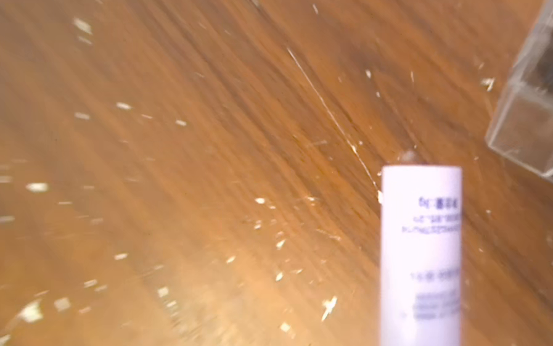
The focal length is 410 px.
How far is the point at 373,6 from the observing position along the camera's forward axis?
0.206 meters

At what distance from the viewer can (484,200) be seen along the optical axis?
0.562 feet

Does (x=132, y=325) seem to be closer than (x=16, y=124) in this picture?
Yes

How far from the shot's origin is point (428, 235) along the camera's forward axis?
8.5 centimetres

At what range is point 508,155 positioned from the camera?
17.0 centimetres

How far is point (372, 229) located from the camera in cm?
18.6

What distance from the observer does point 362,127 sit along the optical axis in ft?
0.644

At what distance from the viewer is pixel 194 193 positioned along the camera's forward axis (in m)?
0.217

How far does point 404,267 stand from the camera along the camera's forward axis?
0.087m

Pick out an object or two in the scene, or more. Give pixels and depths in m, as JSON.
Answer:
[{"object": "lilac lipstick", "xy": [421, 274], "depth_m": 0.085}]

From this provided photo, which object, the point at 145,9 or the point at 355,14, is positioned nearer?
the point at 355,14

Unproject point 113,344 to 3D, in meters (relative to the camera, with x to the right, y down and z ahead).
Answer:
(-0.071, 0.074, 0.216)

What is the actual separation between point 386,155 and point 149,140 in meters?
0.117

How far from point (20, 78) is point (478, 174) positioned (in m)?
0.234

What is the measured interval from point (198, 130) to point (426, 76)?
11.4cm

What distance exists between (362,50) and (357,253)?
0.303ft

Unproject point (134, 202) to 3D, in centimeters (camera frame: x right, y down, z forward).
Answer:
(-6.3, 1.4, 22.6)

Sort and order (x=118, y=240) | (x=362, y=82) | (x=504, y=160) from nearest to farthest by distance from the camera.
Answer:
(x=504, y=160) < (x=362, y=82) < (x=118, y=240)
